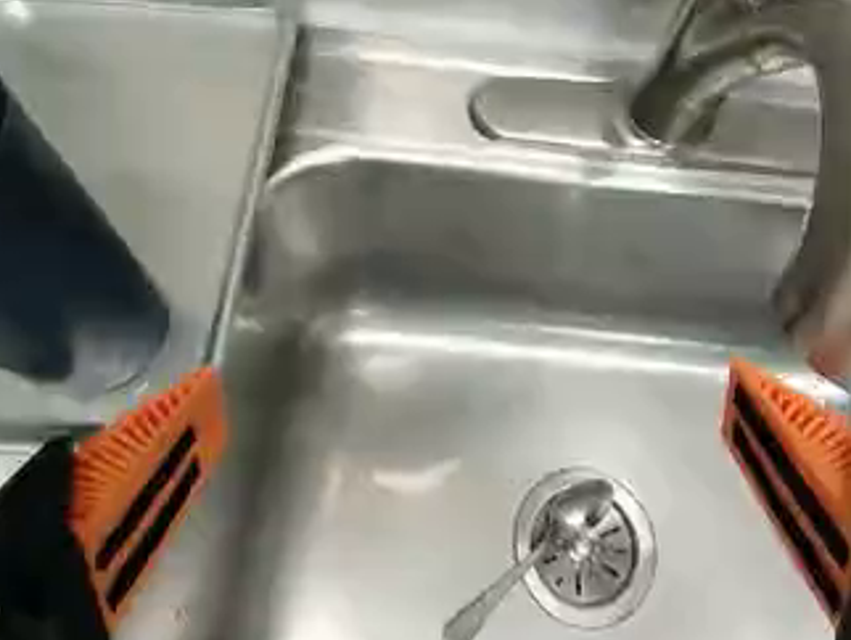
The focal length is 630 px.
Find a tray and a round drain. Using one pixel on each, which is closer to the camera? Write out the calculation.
Tray: at (146, 64), depth ≈ 42.6 cm
Round drain: at (588, 580), depth ≈ 50.4 cm
Compare the depths: 42.6 < 50.4
Closer: tray
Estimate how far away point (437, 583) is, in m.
0.490
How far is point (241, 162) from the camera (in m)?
0.390
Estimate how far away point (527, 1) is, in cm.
44.9
